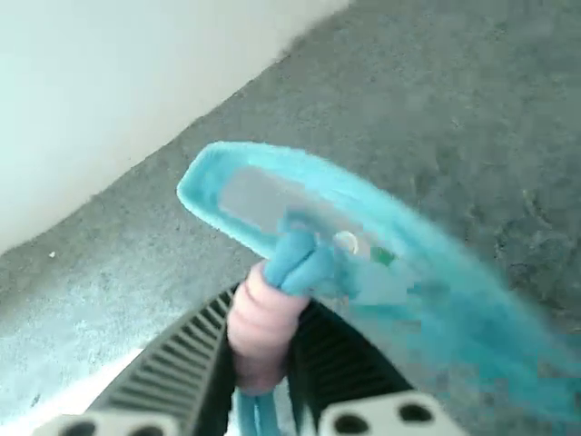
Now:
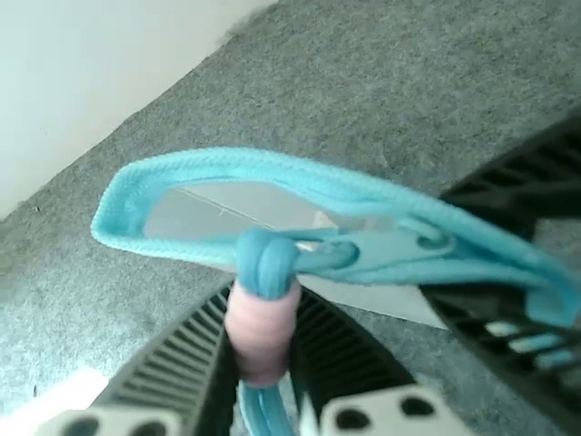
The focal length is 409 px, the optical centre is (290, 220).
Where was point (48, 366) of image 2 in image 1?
[106, 344]
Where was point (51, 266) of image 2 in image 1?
[117, 254]
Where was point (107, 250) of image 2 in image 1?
[168, 240]
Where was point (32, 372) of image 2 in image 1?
[91, 349]
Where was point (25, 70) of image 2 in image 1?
[107, 75]
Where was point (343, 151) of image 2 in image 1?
[393, 153]
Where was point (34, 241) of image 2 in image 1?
[103, 230]
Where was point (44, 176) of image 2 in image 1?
[115, 174]
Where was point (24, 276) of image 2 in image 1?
[92, 262]
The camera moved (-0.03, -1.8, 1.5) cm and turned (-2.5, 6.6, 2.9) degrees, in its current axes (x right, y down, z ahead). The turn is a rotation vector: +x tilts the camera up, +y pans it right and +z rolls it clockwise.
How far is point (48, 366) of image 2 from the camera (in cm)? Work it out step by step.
In image 1: (106, 344)
Lens distortion: small
Corrected for the turn = (106, 344) rotated by (2.5, -6.6, -2.9) degrees = (55, 342)
Disparity in y = 342 − 366 = -24 px
Pixels from centre = 342 − 220 = 122 px
Depth = (focal length × move down − pixels from centre × move ahead) ÷ disparity = (409 × (-1.8) − 122 × 1.5) ÷ (-24) = (-736.2 − 183) ÷ (-24) = -919.2 ÷ (-24) = 38.3 cm
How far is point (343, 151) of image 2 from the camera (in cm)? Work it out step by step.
In image 1: (393, 153)
Lens distortion: small
Corrected for the turn = (393, 153) rotated by (2.5, -6.6, -2.9) degrees = (341, 132)
Disparity in y = 132 − 151 = -19 px
Pixels from centre = 132 − 220 = -88 px
Depth = (focal length × move down − pixels from centre × move ahead) ÷ disparity = (409 × (-1.8) − (-88) × 1.5) ÷ (-19) = (-736.2 − (-132)) ÷ (-19) = -604.2 ÷ (-19) = 31.8 cm
